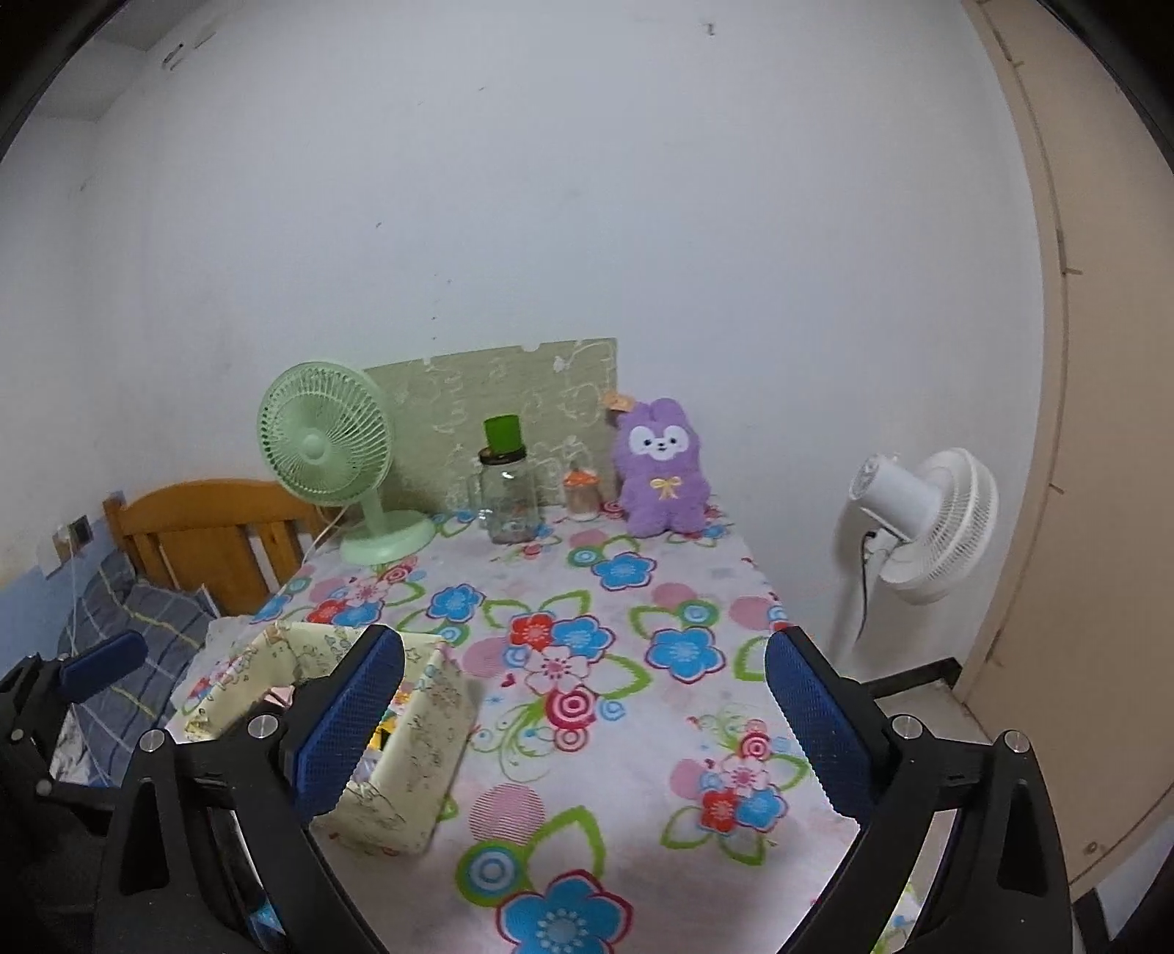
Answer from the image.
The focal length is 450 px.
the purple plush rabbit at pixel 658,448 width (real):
5 inches
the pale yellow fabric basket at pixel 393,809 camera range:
8 inches
